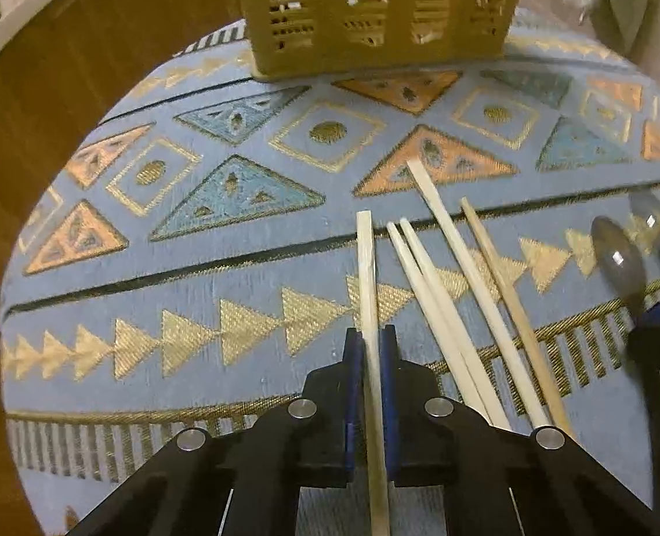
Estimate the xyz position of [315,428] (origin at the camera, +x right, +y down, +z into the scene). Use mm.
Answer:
(-4, 38, 78)

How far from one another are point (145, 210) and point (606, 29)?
64.4 cm

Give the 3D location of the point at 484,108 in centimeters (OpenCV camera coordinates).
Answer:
(9.2, -9.7, 18.5)

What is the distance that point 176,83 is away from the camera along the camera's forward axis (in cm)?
21.4

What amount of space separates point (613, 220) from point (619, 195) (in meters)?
0.023

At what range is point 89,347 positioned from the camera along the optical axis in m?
0.139

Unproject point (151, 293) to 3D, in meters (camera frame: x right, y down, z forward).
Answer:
(-0.082, 0.012, 0.149)

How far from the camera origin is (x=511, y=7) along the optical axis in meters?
0.169

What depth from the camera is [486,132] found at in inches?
6.92

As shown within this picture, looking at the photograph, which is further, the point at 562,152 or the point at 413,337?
the point at 562,152

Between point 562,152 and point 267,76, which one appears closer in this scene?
point 562,152

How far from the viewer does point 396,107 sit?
7.33 inches

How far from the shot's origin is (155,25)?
810 millimetres

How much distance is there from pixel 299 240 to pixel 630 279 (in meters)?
0.166

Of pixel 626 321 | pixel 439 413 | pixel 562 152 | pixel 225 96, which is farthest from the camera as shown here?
pixel 225 96

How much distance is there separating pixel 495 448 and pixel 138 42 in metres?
1.261

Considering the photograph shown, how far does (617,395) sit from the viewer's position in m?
0.111

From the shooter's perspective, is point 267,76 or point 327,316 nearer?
point 327,316

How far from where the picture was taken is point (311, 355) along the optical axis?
0.133 m

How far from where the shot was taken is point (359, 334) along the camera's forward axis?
12.9 cm

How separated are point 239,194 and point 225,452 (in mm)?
124

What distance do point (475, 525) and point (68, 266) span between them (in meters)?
0.208

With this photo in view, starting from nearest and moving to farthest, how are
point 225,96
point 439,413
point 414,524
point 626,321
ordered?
point 439,413 → point 414,524 → point 626,321 → point 225,96
